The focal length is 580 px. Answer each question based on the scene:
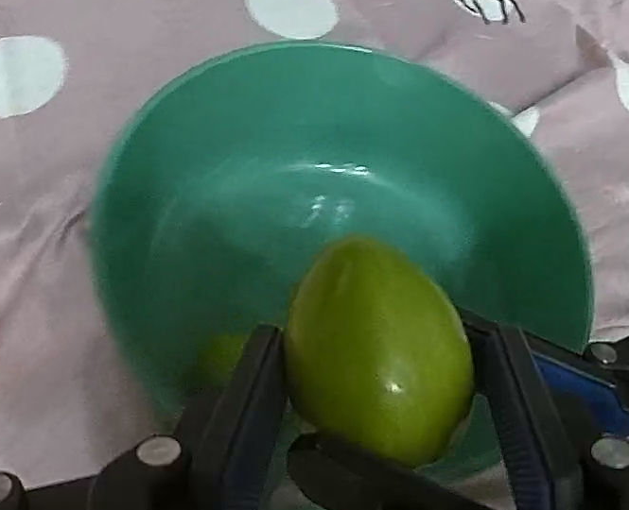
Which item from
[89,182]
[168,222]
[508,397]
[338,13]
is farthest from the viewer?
[338,13]

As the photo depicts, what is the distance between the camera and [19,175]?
0.950ft

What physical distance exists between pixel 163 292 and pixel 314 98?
0.406ft

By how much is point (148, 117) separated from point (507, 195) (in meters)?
0.178

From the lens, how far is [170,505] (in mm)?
79

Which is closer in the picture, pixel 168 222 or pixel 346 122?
pixel 168 222

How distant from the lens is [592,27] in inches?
20.46

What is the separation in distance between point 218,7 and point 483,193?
235 millimetres

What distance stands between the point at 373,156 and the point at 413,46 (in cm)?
14.8

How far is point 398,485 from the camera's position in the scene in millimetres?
93

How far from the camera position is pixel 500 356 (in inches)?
4.27

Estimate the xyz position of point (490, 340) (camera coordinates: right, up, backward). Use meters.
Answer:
(0.036, -0.018, -0.115)

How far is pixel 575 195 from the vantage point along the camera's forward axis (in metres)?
0.377

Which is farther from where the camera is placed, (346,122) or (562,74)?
(562,74)

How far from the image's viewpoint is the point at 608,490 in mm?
70

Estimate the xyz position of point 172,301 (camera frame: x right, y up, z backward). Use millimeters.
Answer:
(-66, -22, -263)

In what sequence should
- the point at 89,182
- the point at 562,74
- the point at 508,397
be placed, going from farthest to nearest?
the point at 562,74
the point at 89,182
the point at 508,397

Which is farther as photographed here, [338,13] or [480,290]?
[338,13]

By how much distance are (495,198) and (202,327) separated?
16.0 centimetres

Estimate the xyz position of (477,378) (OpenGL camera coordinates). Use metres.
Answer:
(0.035, -0.027, -0.120)

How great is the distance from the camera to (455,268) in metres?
0.310

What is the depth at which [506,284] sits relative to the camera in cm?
28.9

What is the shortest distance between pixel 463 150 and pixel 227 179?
124 mm
